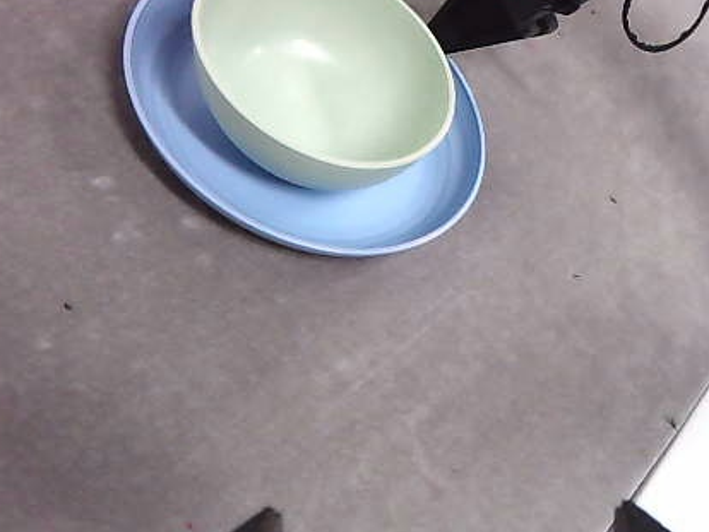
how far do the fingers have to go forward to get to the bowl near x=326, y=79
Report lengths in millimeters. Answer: 378 mm.
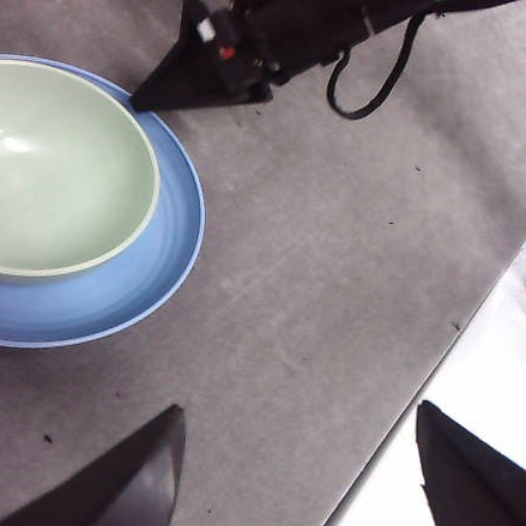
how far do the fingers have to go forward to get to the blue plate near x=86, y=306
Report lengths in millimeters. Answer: 178 mm.
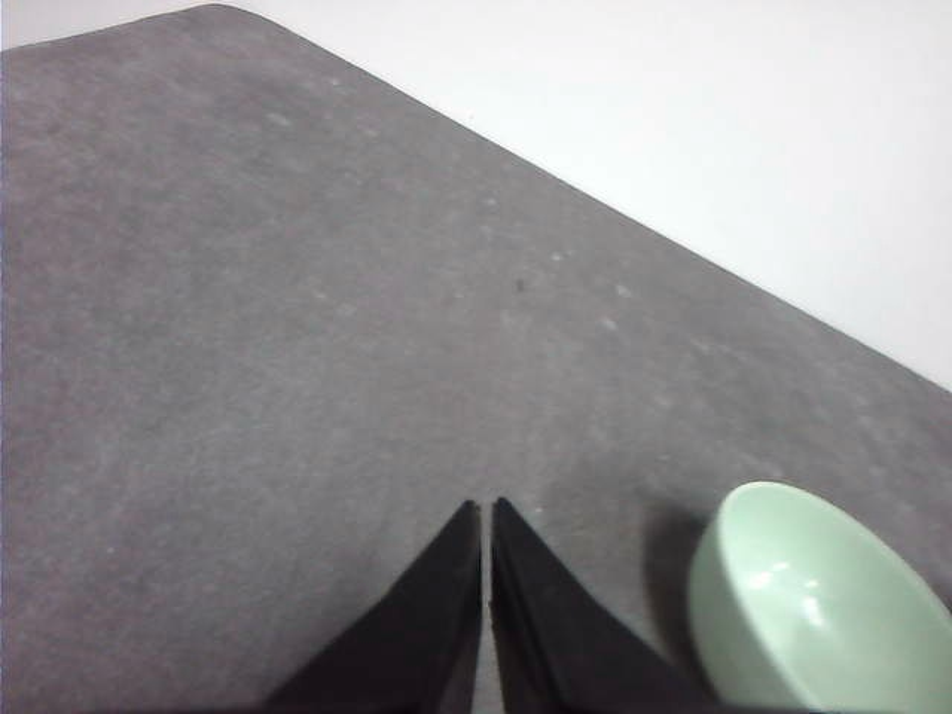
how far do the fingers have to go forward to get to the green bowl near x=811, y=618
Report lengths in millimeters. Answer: 159 mm.
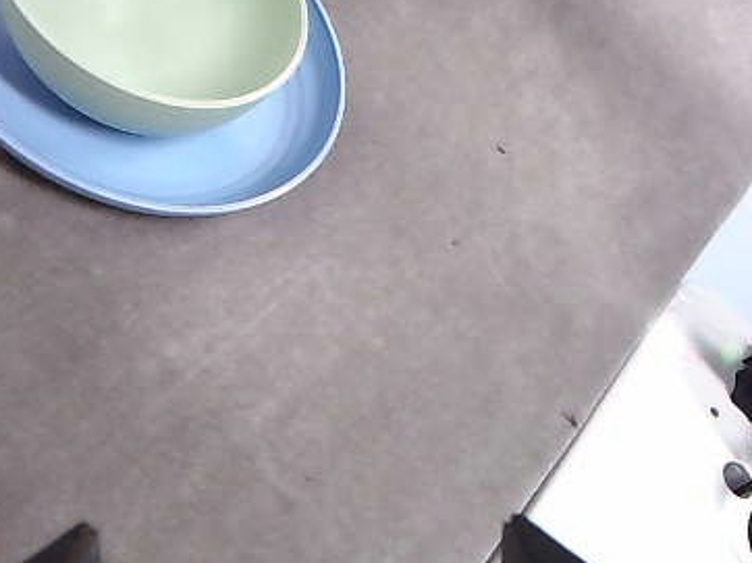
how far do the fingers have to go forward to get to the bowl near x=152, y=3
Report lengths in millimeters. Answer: 381 mm.
